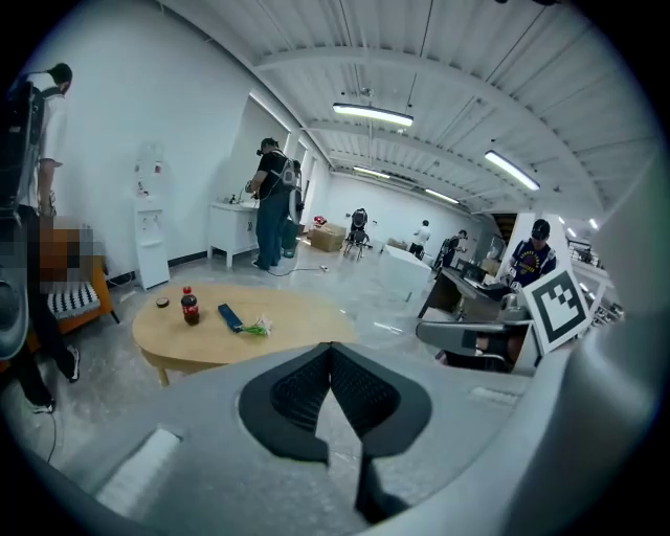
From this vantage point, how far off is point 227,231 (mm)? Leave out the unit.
1794
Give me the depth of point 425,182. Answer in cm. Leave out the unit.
414.9
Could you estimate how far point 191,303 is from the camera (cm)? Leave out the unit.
46.7
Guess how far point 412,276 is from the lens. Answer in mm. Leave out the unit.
2525
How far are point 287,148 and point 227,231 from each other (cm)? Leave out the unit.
257.0
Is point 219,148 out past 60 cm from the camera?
Yes
